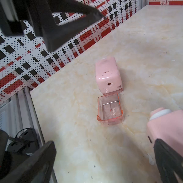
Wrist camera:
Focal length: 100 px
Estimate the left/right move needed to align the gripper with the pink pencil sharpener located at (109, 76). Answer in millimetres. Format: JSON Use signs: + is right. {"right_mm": 10}
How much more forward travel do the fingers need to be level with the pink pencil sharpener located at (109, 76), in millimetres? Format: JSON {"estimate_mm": 145}
